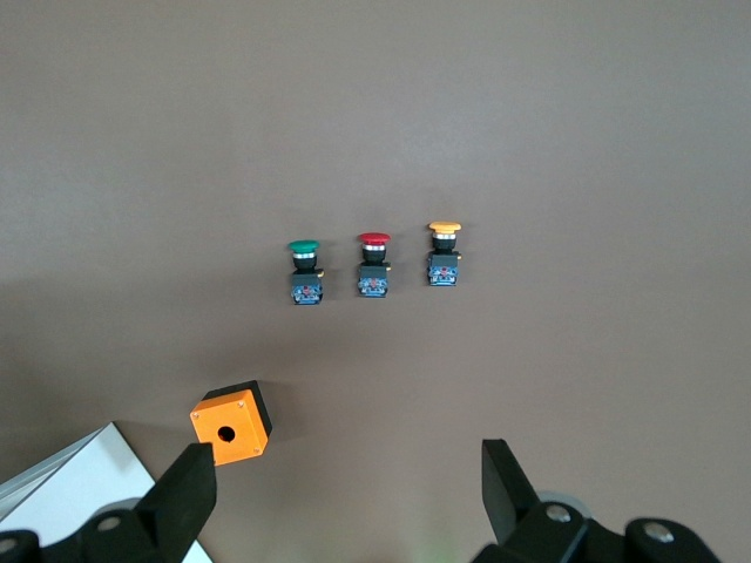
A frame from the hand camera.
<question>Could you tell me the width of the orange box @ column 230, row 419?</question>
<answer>3.5 inches</answer>
